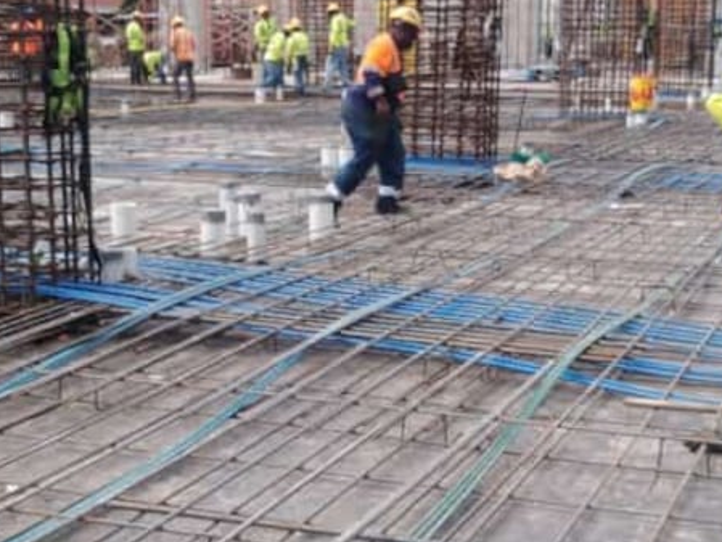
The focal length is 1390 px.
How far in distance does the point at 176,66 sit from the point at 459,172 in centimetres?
1233

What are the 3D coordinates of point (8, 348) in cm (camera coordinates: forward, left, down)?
(610, 155, 34)

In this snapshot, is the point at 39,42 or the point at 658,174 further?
the point at 658,174

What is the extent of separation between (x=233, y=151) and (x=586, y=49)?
26.1ft

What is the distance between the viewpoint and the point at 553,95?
2558 cm

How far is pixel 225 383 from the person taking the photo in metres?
5.71

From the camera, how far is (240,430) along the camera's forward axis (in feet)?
16.7

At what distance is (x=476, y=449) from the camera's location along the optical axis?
4866mm

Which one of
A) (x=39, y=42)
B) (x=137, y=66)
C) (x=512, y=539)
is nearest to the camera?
(x=512, y=539)

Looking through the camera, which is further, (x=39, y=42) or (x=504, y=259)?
(x=504, y=259)

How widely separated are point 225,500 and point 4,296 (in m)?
2.89

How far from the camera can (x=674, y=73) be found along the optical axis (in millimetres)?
27465

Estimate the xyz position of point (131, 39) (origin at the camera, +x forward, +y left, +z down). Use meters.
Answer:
(26.45, 4.38, -4.41)

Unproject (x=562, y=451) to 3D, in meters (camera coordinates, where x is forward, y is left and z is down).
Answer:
(4.90, -0.70, 0.63)

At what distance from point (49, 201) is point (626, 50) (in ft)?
52.1

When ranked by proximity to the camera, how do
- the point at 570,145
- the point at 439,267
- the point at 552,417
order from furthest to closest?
the point at 570,145 → the point at 439,267 → the point at 552,417

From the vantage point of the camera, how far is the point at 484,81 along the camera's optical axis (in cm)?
1306

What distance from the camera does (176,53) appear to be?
77.8 ft

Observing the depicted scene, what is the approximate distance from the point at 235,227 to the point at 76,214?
2019mm

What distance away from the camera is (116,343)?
6282 mm

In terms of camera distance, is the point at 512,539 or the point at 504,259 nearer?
the point at 512,539

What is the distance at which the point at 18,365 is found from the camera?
5.82 m

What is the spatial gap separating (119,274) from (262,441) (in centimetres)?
256
